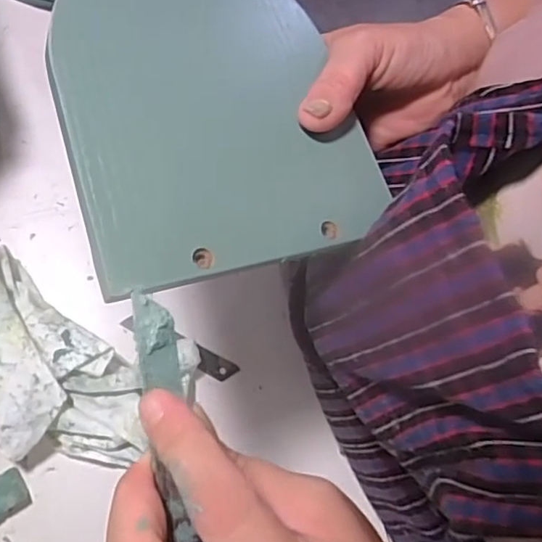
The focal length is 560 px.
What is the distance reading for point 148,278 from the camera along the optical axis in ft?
0.704

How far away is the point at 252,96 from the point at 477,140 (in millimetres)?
105

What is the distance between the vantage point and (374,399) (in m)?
0.310

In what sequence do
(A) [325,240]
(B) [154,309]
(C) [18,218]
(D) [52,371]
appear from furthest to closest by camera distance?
(C) [18,218], (D) [52,371], (A) [325,240], (B) [154,309]

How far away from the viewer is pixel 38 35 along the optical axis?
20.26 inches

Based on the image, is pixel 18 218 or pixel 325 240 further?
pixel 18 218

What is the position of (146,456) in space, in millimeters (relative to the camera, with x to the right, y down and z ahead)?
(-43, 61, 194)

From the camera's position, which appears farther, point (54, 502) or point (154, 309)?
point (54, 502)

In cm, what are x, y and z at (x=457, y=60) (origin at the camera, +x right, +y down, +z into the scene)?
(9.6, -11.4, 30.9)

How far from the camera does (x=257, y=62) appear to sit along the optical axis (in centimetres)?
28.5

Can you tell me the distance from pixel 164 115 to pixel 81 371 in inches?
8.84

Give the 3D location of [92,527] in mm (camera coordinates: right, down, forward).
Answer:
(-136, 186, 428)

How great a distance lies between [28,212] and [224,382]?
0.734ft

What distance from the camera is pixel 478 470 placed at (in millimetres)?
251

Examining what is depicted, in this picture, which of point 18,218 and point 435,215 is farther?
point 18,218

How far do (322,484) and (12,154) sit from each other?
41.2cm

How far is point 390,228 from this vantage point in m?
0.245

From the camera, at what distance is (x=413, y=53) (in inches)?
11.28

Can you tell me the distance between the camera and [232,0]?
28.1 cm

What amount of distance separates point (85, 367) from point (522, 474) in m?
0.277

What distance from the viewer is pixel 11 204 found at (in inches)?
18.38

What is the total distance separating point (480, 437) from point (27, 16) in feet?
1.757

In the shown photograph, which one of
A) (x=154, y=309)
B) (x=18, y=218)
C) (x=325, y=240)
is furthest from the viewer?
(x=18, y=218)
